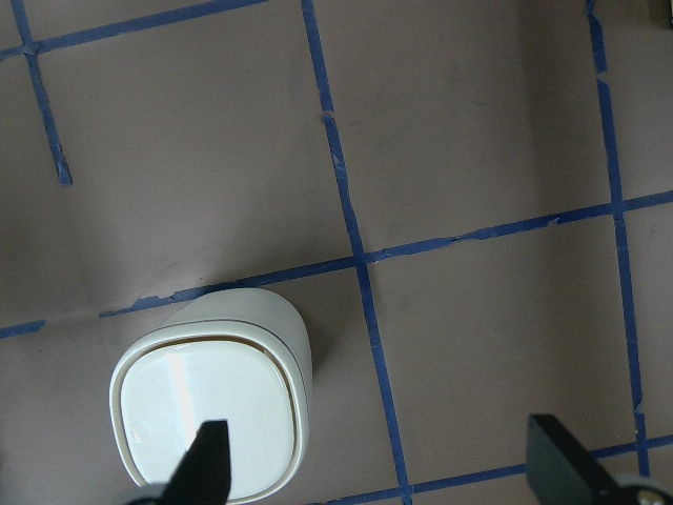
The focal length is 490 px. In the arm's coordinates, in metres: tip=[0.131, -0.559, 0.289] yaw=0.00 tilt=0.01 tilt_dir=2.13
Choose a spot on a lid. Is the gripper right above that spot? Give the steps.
Lid: pixel (181, 386)
Spot straight below the gripper: (354, 283)
Error right in the picture ≈ -0.117 m
Error up in the picture ≈ -0.043 m
Picture right, in the arm's axes = (cos(yaw), sin(yaw)) = (cos(0.00), sin(0.00)) = (1.000, 0.000)
Picture up, in the arm's axes = (-sin(yaw), cos(yaw)) = (0.000, 1.000)
Move = error right * picture right + error up * picture up = -0.117 * (1.000, 0.000) + (-0.043) * (0.000, 1.000) = (-0.117, -0.043) m
New position = tip + move = (0.131, -0.559) + (-0.117, -0.043) = (0.014, -0.602) m
Distance to move = sqrt((-0.117)^2 + (-0.043)^2) = 0.125 m
Lined up (within 0.02 m)? 0.125 >= 0.02, so no
